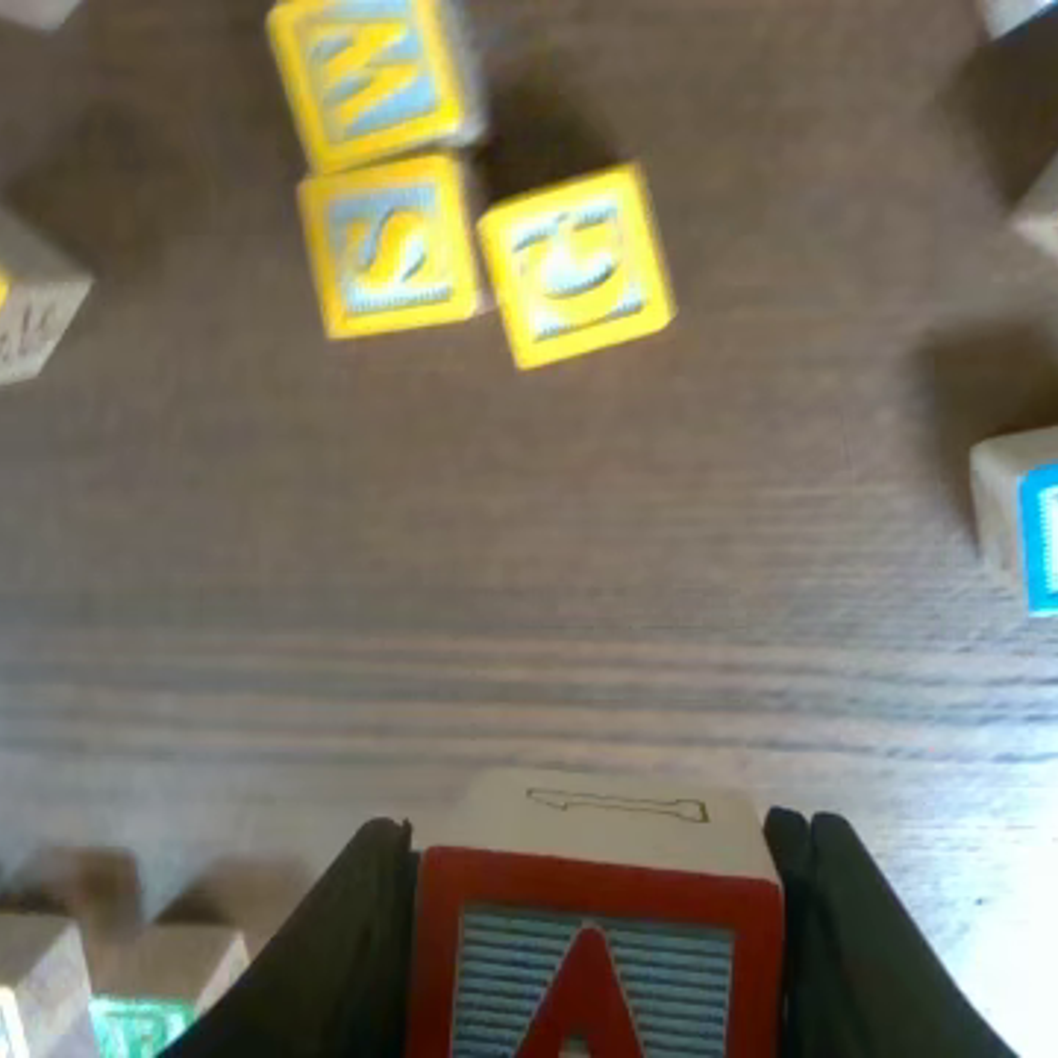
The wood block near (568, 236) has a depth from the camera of 17.8 cm.
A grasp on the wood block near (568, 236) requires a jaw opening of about 3.1 cm.
